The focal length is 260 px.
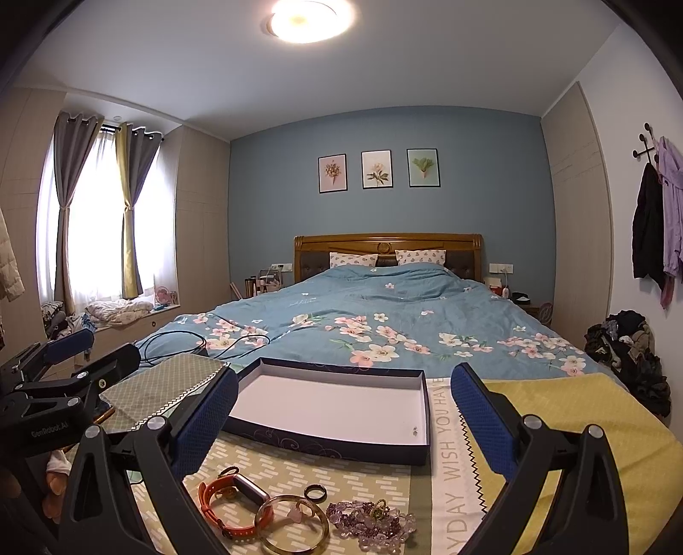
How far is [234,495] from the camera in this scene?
188 mm

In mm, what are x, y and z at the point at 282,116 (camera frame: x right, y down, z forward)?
(-652, -1942, 2313)

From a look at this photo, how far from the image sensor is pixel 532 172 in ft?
6.16

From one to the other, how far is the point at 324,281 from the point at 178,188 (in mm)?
1777

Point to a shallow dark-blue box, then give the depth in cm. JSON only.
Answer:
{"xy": [325, 444], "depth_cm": 25.4}

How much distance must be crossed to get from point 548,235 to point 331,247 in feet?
7.24

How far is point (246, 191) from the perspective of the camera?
277.1 cm

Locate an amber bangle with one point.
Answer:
(293, 527)

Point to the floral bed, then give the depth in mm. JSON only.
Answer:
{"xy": [384, 316], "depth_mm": 1084}

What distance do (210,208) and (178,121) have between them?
1112 millimetres

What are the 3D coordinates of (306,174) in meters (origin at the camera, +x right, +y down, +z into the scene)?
(-0.385, -1.276, 2.537)

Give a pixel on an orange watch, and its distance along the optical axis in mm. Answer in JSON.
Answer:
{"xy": [231, 500], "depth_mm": 181}

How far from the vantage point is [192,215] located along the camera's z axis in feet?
7.66

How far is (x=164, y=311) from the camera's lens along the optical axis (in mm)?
2051

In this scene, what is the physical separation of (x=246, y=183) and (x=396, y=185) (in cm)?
173.6

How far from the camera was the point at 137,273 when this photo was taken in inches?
78.07

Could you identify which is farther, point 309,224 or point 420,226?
point 309,224

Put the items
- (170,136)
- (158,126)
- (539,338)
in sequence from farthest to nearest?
(170,136) > (158,126) > (539,338)

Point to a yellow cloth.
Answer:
(637, 434)

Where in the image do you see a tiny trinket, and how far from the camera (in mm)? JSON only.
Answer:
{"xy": [415, 431], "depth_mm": 296}

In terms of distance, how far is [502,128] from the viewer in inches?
73.95

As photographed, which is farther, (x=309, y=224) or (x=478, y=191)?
(x=309, y=224)

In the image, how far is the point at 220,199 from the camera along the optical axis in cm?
271.5
